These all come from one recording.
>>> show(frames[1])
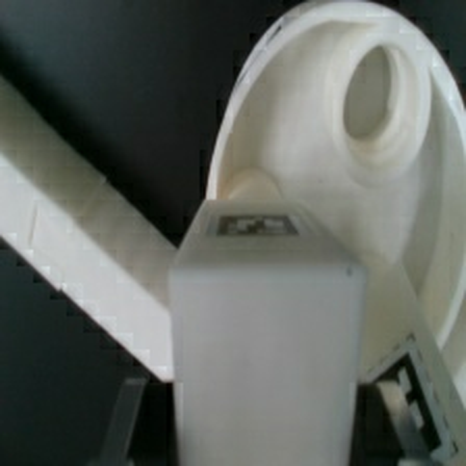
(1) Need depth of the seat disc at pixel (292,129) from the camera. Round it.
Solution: 0.15 m
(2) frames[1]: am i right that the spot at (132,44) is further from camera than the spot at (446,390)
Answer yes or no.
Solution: Yes
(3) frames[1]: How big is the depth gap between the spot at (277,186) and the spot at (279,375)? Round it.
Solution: 0.09 m
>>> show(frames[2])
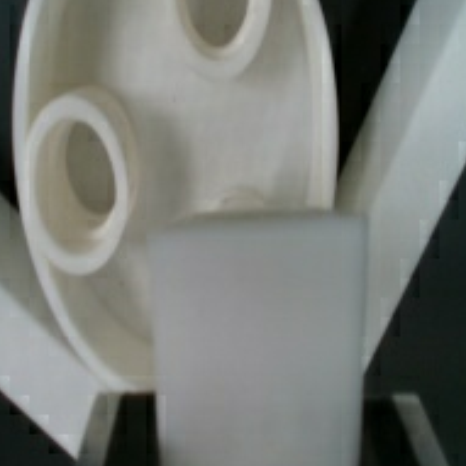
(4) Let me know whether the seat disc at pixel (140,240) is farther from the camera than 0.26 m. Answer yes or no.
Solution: No
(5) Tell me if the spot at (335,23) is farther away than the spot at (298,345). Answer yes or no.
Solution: Yes
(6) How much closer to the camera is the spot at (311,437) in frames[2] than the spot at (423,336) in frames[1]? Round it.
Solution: 0.05 m
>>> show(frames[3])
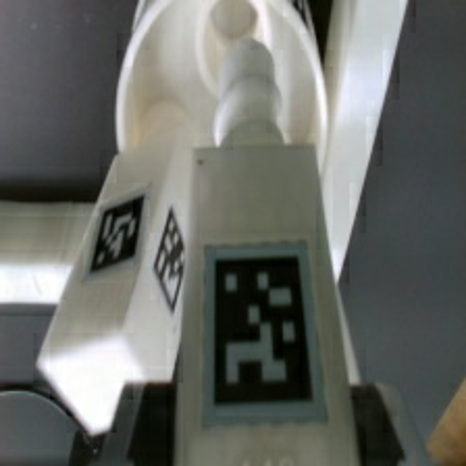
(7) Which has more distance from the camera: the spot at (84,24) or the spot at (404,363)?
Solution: The spot at (404,363)
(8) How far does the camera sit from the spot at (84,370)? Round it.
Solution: 0.12 m
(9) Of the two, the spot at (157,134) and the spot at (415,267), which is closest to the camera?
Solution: The spot at (157,134)
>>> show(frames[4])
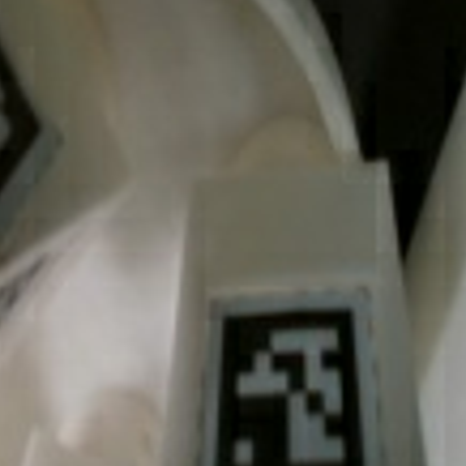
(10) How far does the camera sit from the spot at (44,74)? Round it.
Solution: 0.11 m
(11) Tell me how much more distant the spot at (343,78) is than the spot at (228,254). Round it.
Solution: 0.06 m
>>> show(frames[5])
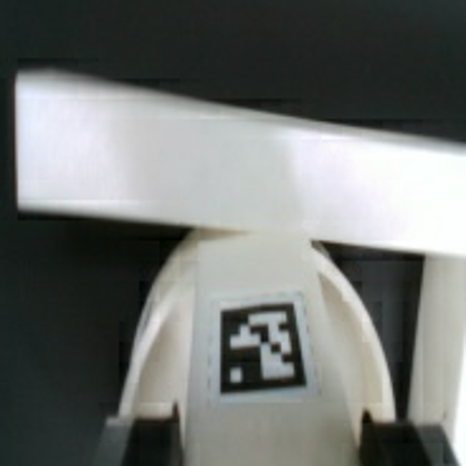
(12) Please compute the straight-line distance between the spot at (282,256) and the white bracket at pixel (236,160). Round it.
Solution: 0.02 m
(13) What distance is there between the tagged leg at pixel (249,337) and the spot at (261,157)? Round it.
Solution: 0.05 m
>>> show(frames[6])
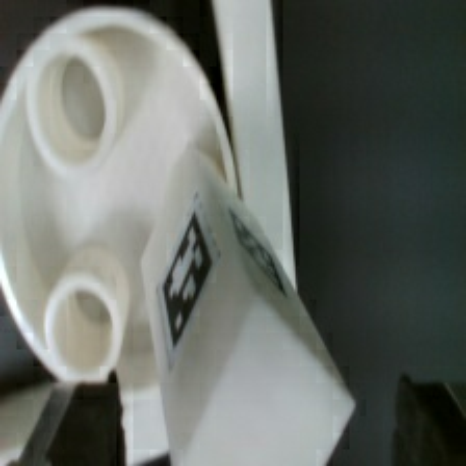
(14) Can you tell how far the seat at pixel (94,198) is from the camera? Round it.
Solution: 0.15 m
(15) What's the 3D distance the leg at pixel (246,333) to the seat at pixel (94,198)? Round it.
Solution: 0.10 m
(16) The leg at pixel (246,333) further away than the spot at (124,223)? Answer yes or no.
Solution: No
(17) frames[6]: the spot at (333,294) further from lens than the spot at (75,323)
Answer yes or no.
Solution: Yes
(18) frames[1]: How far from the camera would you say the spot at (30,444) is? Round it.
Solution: 0.21 m
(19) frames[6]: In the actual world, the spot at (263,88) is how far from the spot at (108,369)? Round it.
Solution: 0.10 m
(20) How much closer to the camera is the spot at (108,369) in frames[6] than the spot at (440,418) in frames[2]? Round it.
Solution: 0.02 m
